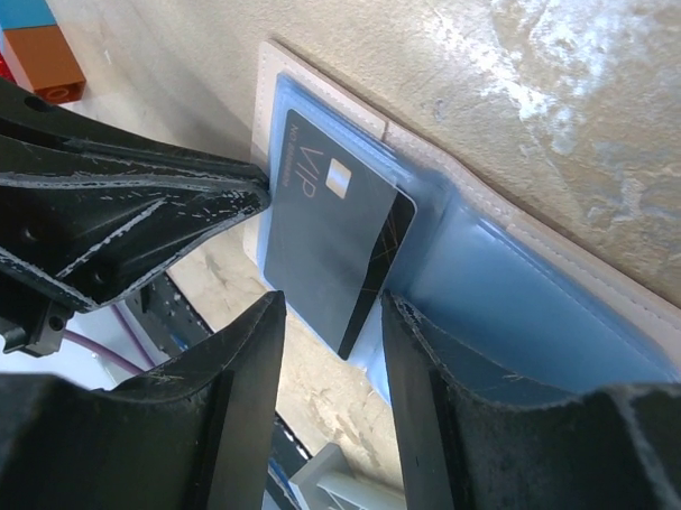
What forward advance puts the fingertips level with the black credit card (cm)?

Roughly 1.9 cm ahead of the tips.

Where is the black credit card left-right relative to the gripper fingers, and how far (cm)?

From here, 0.3 cm to the right.

